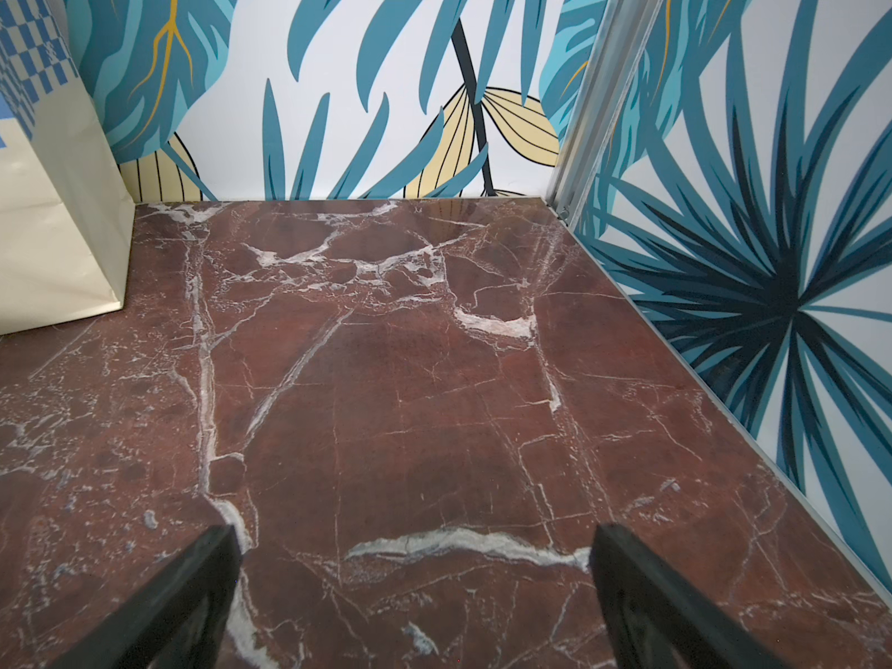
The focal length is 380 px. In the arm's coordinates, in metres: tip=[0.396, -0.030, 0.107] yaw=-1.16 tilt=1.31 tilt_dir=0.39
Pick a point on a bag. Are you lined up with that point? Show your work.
Bag: pixel (11, 205)
Going straight down, the gripper lands at: (397, 637)
Offset right in the picture ≈ -0.218 m
Offset up in the picture ≈ 0.153 m
Picture right, in the arm's axes = (cos(yaw), sin(yaw)) = (cos(-1.16), sin(-1.16)) = (0.399, -0.917)
Picture up, in the arm's axes = (-sin(yaw), cos(yaw)) = (0.917, 0.399)
Move = offset right × picture right + offset up × picture up = -0.218 × (0.399, -0.917) + 0.153 × (0.917, 0.399) = (0.053, 0.261) m
Target = tip + move = (0.396, -0.030) + (0.053, 0.261) = (0.449, 0.231) m
Distance to move = √(0.053² + 0.261²) = 0.266 m
Lined up (within 0.02 m)? 0.266 ≥ 0.02, so no
